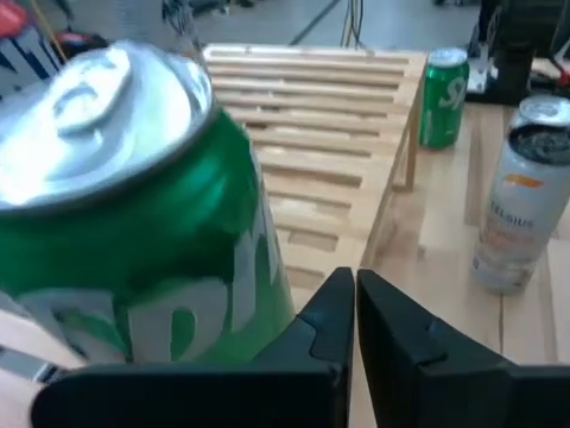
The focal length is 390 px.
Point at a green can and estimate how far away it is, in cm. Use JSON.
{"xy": [100, 172], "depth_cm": 8.0}
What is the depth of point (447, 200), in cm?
47.0
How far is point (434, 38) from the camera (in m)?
2.826
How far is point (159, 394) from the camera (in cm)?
3.5
